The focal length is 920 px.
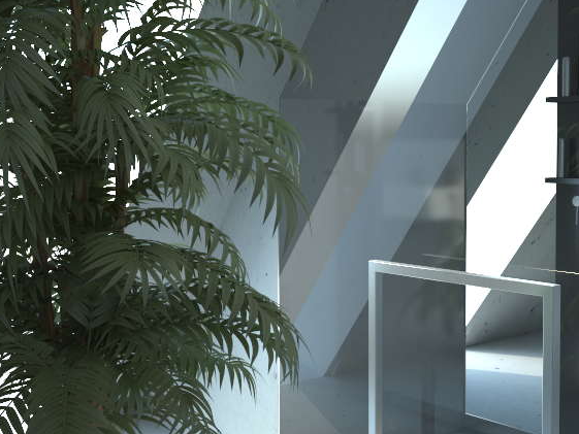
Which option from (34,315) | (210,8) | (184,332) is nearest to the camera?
(184,332)

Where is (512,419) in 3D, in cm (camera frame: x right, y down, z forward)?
(60, 54, 248)

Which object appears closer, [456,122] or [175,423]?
[175,423]

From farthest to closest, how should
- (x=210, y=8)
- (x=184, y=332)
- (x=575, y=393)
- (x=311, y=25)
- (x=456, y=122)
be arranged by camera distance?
(x=311, y=25), (x=210, y=8), (x=456, y=122), (x=575, y=393), (x=184, y=332)

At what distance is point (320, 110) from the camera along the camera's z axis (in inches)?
119

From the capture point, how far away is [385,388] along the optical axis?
2.85 meters

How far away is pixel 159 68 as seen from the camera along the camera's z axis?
1839mm

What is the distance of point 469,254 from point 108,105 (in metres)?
1.41

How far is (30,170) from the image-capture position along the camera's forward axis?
137 centimetres

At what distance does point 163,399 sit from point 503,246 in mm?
1241

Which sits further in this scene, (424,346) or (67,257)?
(424,346)

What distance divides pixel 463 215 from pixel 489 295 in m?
0.23

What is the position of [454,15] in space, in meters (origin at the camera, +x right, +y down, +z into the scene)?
(0.46, -0.56, 2.55)

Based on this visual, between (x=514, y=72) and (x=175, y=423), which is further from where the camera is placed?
(x=514, y=72)

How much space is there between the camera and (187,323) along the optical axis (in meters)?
1.67

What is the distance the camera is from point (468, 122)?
8.32 feet

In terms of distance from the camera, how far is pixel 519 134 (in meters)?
2.41

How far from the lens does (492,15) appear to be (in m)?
2.45

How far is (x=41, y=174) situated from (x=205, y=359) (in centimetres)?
46

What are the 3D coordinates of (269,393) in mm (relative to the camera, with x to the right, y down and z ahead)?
(-71, 633, 3308)

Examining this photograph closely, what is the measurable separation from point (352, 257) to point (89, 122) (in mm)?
1638

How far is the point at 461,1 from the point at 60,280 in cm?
142

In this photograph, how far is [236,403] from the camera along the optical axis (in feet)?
11.4
